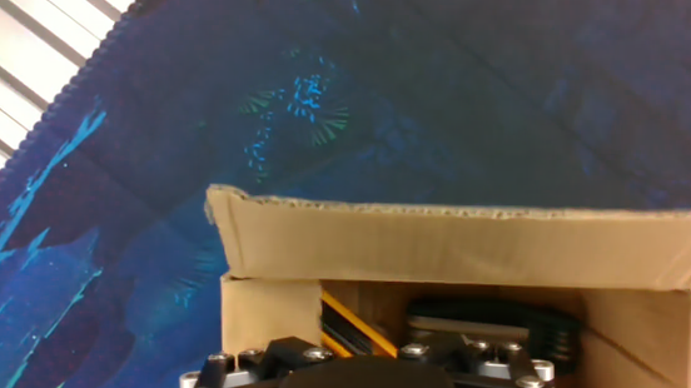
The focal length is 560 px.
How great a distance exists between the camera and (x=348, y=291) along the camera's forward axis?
0.38 m

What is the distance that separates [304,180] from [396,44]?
0.12 m

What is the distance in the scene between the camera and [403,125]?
0.39 meters

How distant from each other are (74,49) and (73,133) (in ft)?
0.19

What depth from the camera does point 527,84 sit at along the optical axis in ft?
1.29

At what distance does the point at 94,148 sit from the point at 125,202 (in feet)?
0.14

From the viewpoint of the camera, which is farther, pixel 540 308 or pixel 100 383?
pixel 100 383

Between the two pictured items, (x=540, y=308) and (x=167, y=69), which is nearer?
(x=540, y=308)

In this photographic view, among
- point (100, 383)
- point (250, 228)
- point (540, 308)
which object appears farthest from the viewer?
point (100, 383)

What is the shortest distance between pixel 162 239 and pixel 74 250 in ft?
0.20

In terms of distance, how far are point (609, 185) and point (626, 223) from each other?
192 millimetres

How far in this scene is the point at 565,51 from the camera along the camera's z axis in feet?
1.28

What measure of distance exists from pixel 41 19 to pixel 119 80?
0.226 ft

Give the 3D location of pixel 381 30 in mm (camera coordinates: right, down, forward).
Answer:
(25, -114, 395)

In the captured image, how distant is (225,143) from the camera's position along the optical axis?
15.64 inches

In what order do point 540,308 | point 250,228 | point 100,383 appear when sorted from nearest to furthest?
1. point 250,228
2. point 540,308
3. point 100,383

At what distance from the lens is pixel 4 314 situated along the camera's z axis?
40.0cm

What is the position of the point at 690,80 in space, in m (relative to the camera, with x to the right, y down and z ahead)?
(0.241, -0.079, 0.388)

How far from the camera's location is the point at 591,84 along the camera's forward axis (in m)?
0.39

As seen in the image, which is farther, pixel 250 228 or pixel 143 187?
pixel 143 187

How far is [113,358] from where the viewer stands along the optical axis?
39.7 cm

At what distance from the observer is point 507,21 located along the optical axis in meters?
0.39

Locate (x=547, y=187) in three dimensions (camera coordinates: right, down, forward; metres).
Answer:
(0.141, -0.005, 0.391)
